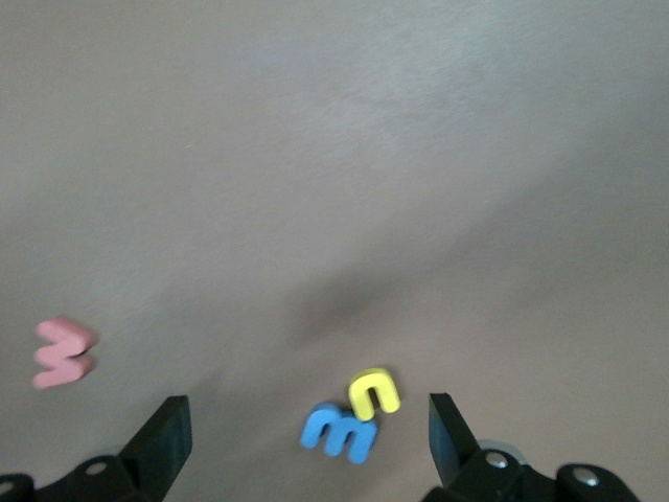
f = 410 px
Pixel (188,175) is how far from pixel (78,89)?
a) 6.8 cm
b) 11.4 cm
a) 6.8 cm
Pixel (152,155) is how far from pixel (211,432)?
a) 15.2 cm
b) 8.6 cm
a) 15.2 cm
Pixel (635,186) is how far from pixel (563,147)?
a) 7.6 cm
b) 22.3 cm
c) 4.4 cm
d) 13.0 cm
c) 4.4 cm
